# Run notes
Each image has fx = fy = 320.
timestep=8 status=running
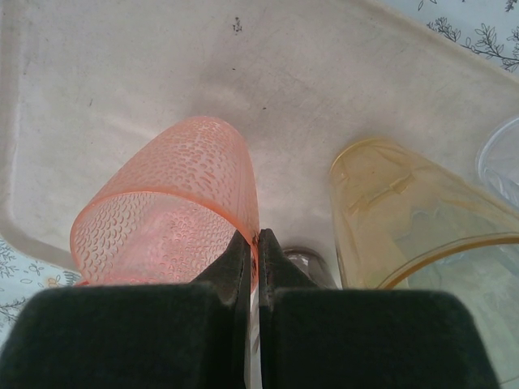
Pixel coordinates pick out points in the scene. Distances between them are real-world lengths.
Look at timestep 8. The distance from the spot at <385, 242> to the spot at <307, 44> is 139mm.
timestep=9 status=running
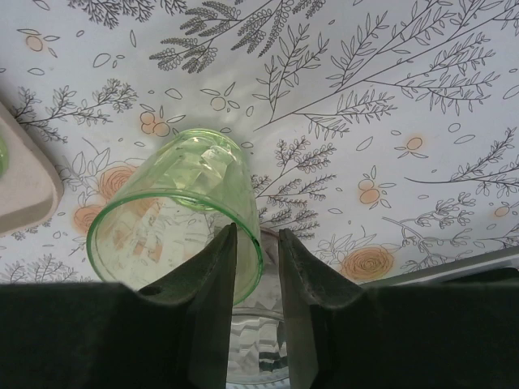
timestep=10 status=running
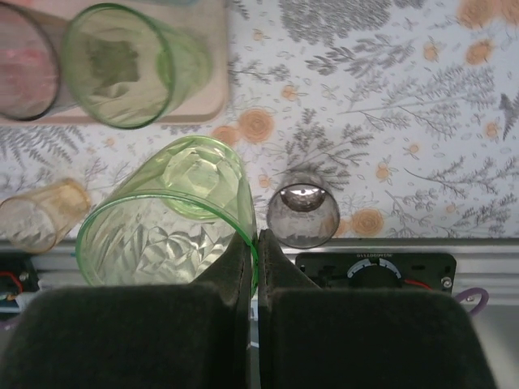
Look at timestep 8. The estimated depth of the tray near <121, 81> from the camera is 208mm.
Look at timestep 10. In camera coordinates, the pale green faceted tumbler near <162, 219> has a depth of 166mm.
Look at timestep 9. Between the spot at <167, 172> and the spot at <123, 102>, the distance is 69mm.
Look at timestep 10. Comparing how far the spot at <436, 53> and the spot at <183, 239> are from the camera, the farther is the spot at <436, 53>.
